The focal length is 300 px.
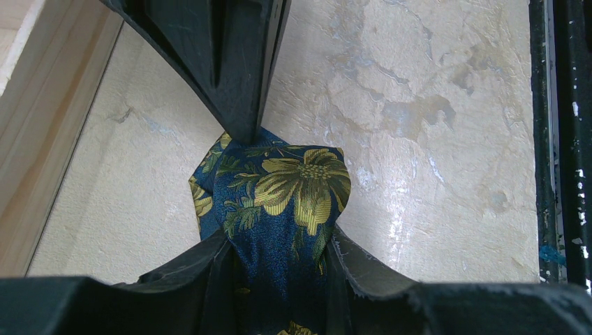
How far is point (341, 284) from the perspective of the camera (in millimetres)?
72

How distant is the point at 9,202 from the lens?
0.143 m

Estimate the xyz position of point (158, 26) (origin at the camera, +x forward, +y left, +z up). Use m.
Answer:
(0.126, 0.060, 0.060)

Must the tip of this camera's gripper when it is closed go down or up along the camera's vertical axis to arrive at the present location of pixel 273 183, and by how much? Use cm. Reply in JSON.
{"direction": "up", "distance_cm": 1.9}

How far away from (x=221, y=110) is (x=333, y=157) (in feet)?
0.193

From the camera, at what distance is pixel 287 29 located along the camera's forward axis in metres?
0.204

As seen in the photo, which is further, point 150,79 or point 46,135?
point 150,79

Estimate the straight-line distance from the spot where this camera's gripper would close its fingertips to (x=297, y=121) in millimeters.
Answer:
66

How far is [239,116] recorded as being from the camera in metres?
0.144

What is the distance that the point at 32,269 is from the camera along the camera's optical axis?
6.32 inches

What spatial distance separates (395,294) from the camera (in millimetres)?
41

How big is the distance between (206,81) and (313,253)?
90mm

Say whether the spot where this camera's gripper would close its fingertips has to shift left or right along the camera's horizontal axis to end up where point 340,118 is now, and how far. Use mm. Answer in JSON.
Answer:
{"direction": "right", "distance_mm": 33}

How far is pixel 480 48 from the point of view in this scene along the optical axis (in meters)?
0.205

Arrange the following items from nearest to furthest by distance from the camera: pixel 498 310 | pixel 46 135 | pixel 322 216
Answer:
pixel 498 310
pixel 322 216
pixel 46 135

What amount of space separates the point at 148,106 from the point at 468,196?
0.202 metres

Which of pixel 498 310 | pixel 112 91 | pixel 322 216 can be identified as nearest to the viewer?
pixel 498 310

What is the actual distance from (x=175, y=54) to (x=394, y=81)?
133mm

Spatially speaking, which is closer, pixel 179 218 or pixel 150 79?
pixel 179 218

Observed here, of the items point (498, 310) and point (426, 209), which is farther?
point (426, 209)

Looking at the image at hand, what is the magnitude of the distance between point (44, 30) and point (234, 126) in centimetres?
10.4

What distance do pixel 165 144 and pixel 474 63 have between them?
0.208 meters

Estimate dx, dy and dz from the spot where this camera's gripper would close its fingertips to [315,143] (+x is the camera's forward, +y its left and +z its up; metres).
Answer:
(0.035, -0.017, 0.040)

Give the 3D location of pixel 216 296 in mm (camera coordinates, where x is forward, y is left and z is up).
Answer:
(79, 22, -34)

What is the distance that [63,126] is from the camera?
0.545 feet

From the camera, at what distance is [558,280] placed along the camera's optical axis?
0.171m

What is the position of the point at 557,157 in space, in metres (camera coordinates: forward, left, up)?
(0.187, -0.162, 0.007)
